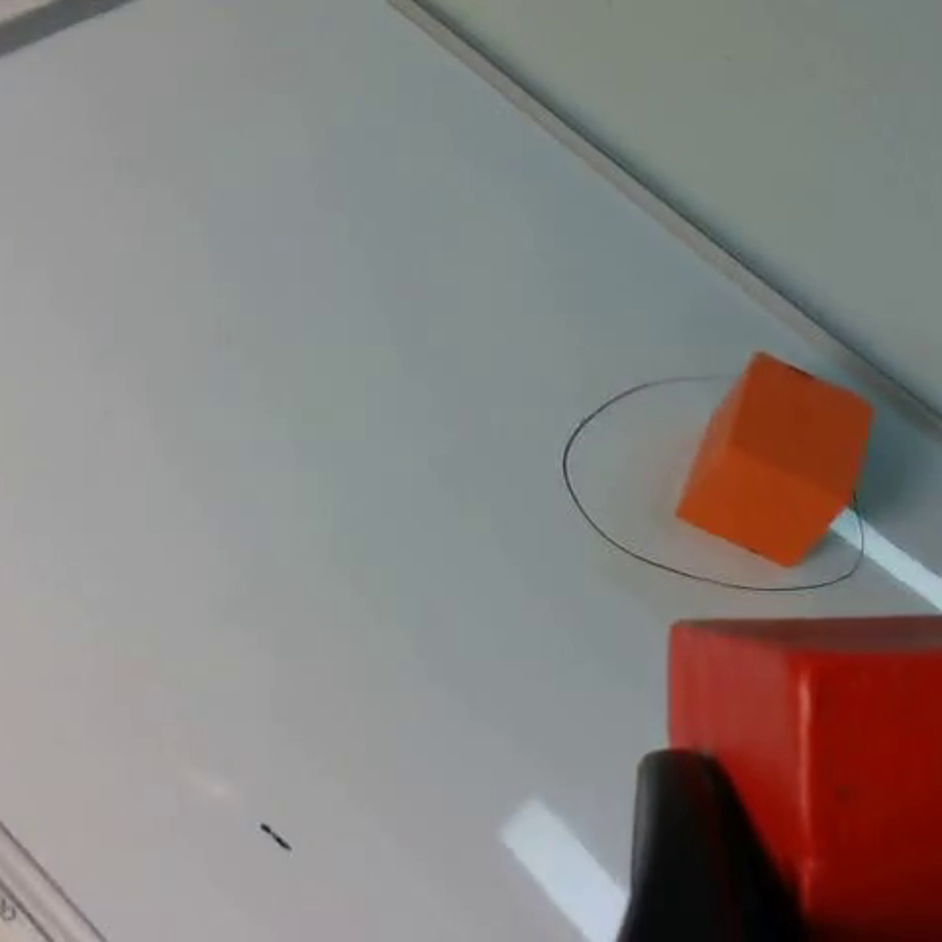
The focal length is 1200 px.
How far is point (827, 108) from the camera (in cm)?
64.8
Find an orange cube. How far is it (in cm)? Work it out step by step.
Pixel: (778, 466)
Opposite edges: (742, 546), (816, 380)
Apparent span = √((816 - 742)² + (546 - 380)²) = 182 px
Actual span ≈ 7.1 cm
Depth = focal length · actual span / apparent span = 1200 · 7.1 / 182 = 46.8 cm
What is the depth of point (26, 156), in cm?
51.4
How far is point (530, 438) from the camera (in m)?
0.486
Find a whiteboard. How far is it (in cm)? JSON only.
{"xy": [261, 313], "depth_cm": 49.3}
